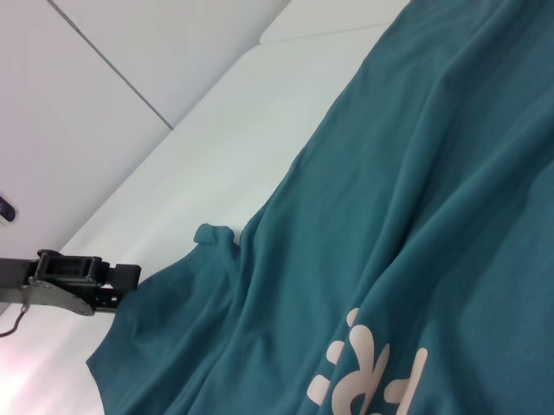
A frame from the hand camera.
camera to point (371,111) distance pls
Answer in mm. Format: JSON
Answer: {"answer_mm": 453}
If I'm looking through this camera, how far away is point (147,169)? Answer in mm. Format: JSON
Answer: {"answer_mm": 738}
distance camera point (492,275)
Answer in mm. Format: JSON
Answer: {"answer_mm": 270}
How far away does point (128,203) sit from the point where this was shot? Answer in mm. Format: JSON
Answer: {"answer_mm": 692}
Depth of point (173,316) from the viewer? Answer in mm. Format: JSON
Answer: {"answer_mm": 416}
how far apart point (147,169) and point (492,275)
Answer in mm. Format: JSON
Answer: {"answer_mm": 561}
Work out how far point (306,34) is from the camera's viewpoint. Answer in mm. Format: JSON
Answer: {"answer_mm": 696}
